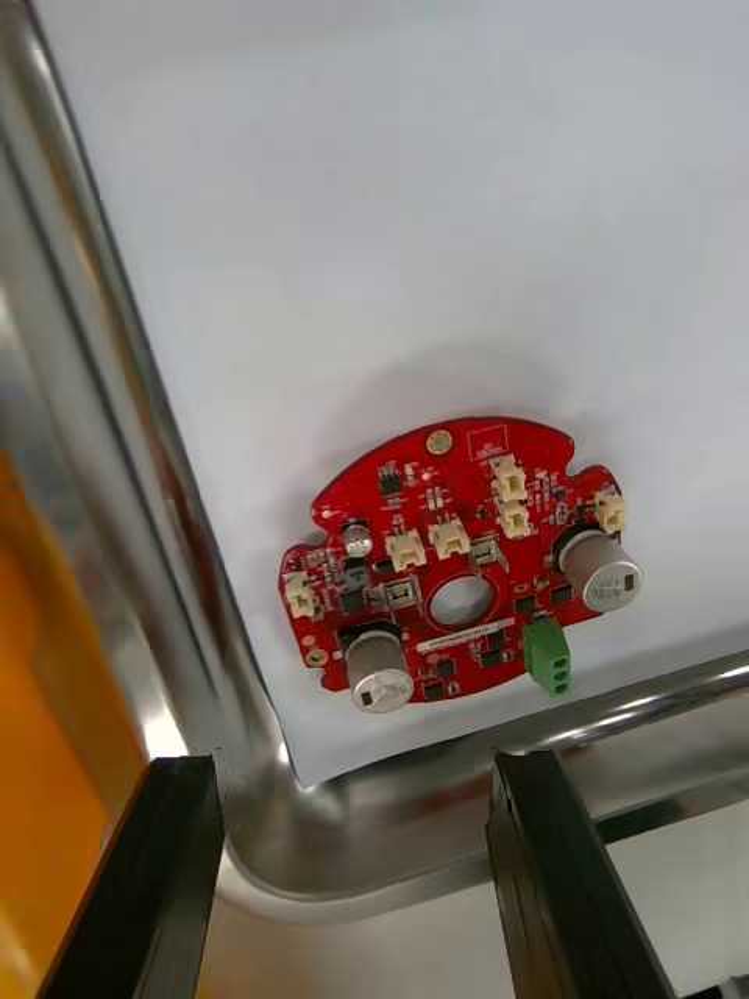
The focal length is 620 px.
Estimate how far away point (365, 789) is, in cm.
18.5
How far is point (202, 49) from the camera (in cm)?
12.3
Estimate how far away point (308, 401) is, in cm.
14.9
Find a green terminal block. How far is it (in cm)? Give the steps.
Location: (545, 650)
Endpoints: (546, 620), (546, 692)
Size in the image = 692 - 620 = 72 px
Physical size: about 2.0 cm
Distance from the camera = focal length * physical size / size in the image = 620 * 2.0 / 72 = 17.2 cm
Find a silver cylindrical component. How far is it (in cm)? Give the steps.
Location: (378, 675)
Endpoints: (363, 634), (389, 711)
Size in the image = sqrt((389 - 363)^2 + (711 - 634)^2) = 81 px
Physical size: about 2.0 cm
Distance from the camera = focal length * physical size / size in the image = 620 * 2.0 / 81 = 15.3 cm
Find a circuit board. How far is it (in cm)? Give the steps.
Location: (394, 528)
Endpoints: (288, 613), (620, 503)
Size in the image = sqrt((620 - 288)^2 + (613 - 503)^2) = 350 px
Physical size: about 8.8 cm
Distance from the camera = focal length * physical size / size in the image = 620 * 8.8 / 350 = 15.6 cm
